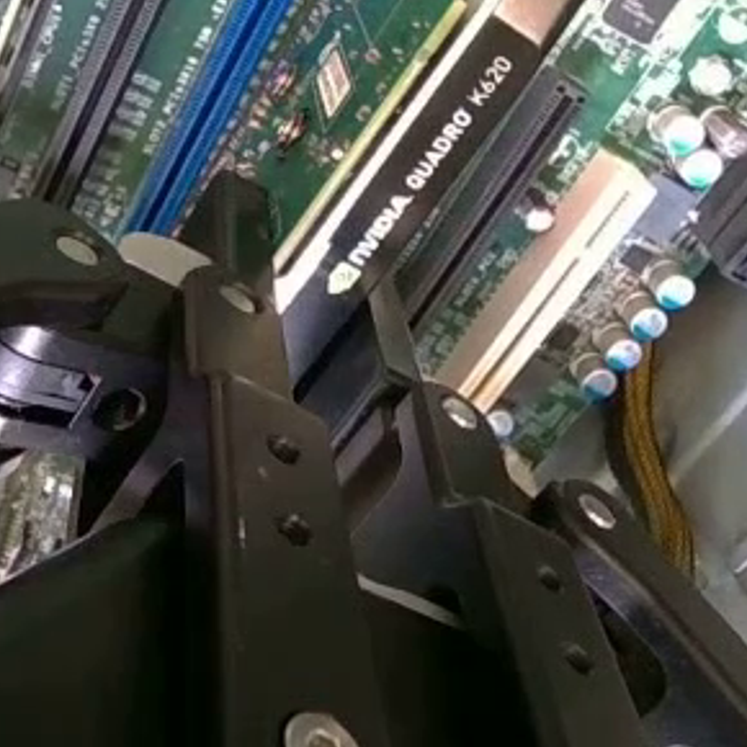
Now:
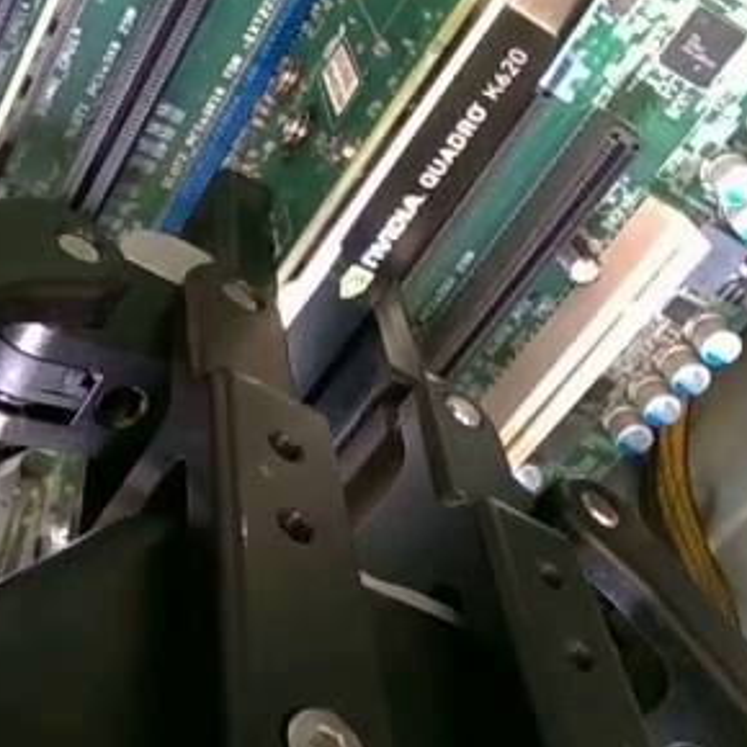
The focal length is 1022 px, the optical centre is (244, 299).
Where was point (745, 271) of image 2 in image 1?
[694, 217]
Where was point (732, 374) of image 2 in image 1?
[687, 316]
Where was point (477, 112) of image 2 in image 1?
moved
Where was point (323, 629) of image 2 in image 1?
on the gripper
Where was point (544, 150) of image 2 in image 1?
hidden
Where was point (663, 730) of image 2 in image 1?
on the gripper
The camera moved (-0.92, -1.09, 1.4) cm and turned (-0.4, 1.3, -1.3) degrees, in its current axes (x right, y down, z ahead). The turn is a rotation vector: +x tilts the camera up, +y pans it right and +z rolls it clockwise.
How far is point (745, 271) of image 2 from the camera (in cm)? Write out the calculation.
In image 1: (694, 217)
Lens distortion: small
Without the rotation = (694, 217) rotated by (0.4, -1.3, 1.3) degrees = (669, 221)
Parallax in x = 669 − 745 = -76 px
Pixels from centre = 669 − 244 = 425 px
Depth = (focal length × move right − pixels from centre × move ahead) / parallax = (1022 × (-0.92) − 425 × 1.4) / (-76) = (-940.24 − 595) / (-76) = -1535.24 / (-76) = 20.2 cm
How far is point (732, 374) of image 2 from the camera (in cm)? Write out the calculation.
In image 1: (687, 316)
Lens distortion: small
Without the rotation = (687, 316) rotated by (0.4, -1.3, 1.3) degrees = (659, 318)
Parallax in x = 659 − 732 = -73 px
Pixels from centre = 659 − 244 = 415 px
Depth = (focal length × move right − pixels from centre × move ahead) / parallax = (1022 × (-0.92) − 415 × 1.4) / (-73) = (-940.24 − 581) / (-73) = -1521.24 / (-73) = 20.8 cm
